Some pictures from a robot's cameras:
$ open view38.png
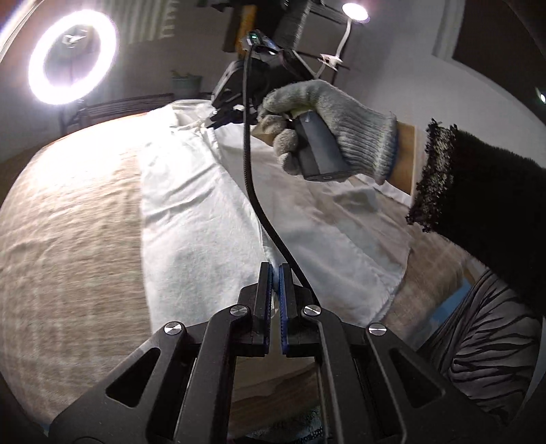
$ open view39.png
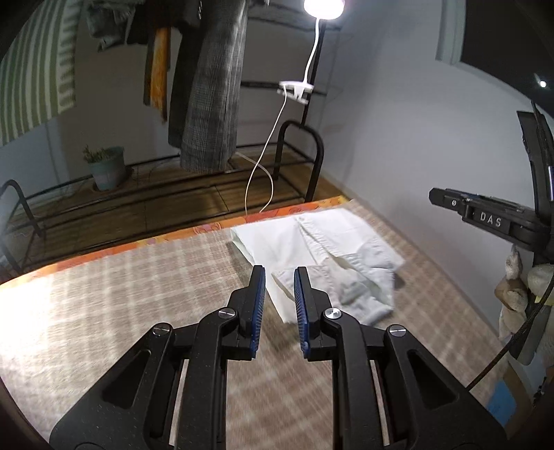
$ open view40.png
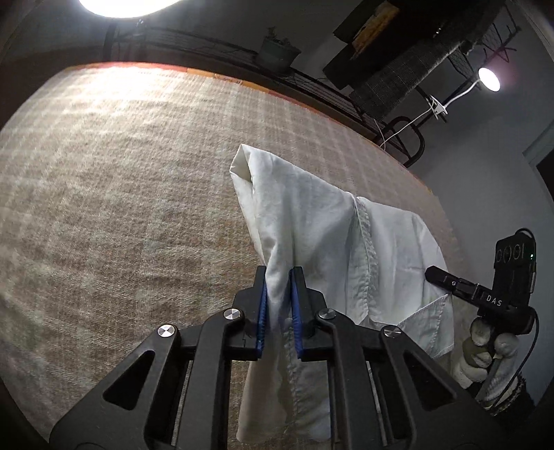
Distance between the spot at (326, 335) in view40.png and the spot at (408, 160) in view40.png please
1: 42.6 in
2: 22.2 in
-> 1
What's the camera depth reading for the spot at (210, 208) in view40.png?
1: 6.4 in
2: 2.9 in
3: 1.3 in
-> 1
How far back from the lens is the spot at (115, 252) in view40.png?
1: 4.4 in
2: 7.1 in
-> 1
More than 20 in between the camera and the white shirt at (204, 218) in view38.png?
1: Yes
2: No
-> 2
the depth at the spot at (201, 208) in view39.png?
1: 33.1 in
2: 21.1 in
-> 1
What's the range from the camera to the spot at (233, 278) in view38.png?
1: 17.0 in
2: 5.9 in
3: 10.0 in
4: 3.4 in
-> 2
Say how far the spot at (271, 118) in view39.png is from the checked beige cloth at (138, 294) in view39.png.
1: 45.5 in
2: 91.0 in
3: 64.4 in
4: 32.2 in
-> 1
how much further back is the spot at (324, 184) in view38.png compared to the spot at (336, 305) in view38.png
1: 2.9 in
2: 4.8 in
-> 2
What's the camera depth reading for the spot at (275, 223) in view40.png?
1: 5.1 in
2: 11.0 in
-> 1
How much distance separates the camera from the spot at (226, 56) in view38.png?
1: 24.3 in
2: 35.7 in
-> 2
